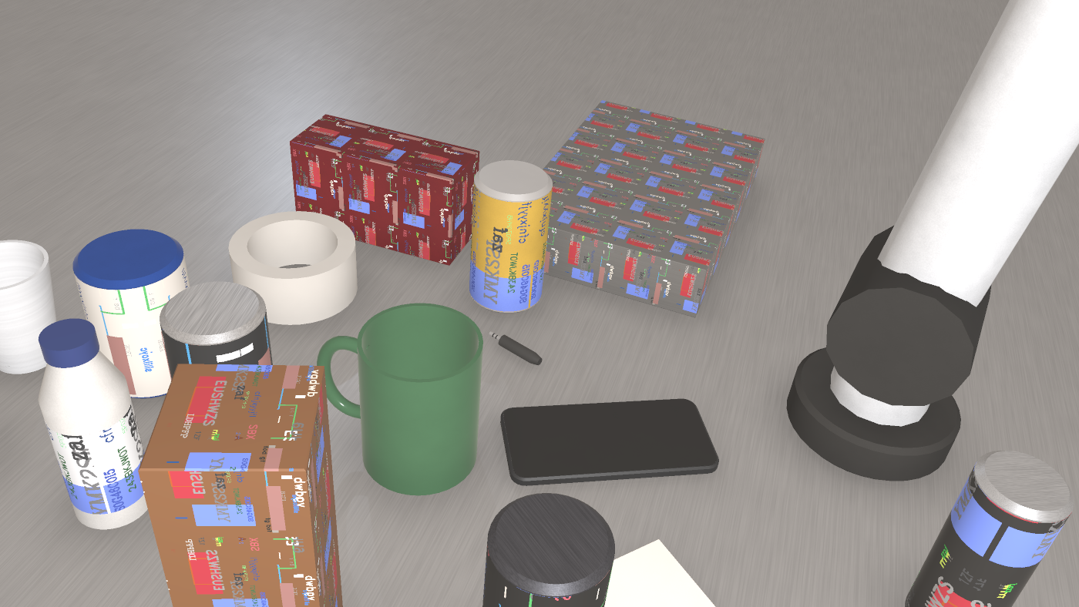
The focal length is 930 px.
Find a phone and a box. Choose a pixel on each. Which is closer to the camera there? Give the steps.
Phone: pixel (606, 441), depth ≈ 69.3 cm
Box: pixel (387, 186), depth ≈ 84.7 cm
Comparison: 69.3 < 84.7
Answer: phone
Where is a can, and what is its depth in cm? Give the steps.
Location: (509, 235)
Edges: (507, 313), (514, 160)
Apparent size = √((514 - 507)² + (313 - 160)²) = 153 px
Actual size ≈ 13.3 cm
Depth = focal length · actual size / apparent size = 930 · 13.3 / 153 = 80.8 cm
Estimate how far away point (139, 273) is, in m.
0.645
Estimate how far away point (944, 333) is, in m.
0.614
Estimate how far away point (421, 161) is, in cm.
84.5
